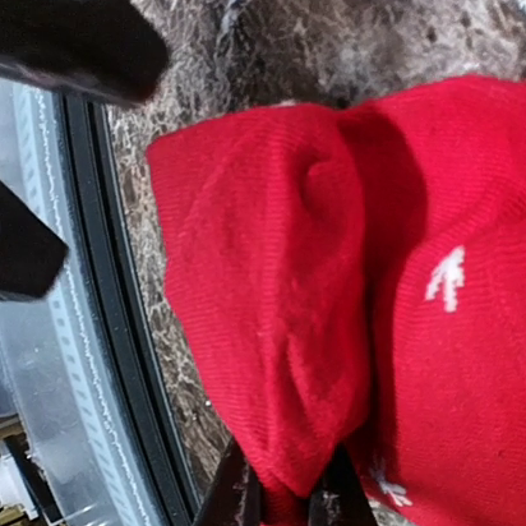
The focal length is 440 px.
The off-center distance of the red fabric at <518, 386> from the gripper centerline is 3 cm to the right.
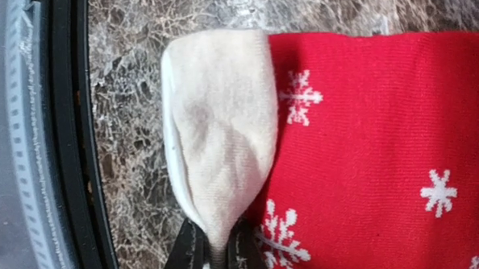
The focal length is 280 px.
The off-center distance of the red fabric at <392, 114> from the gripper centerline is 4 cm to the right.
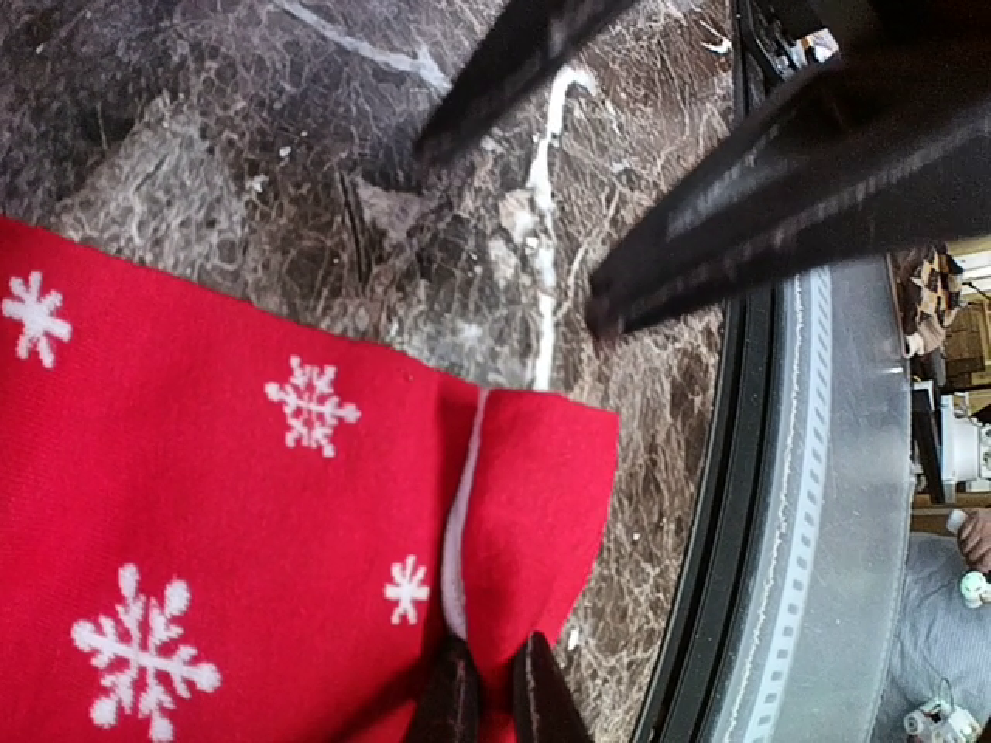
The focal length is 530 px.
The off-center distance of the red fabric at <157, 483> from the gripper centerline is 5 cm to the left.
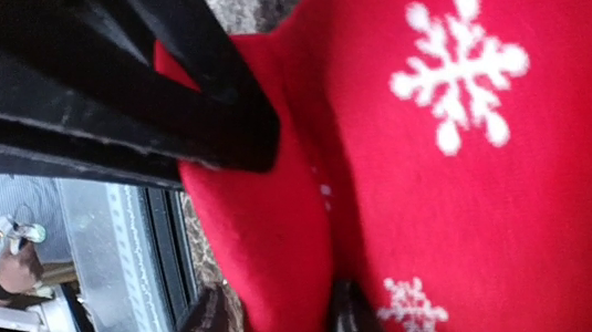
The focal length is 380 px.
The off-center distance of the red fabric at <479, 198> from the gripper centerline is 3 cm to the right.
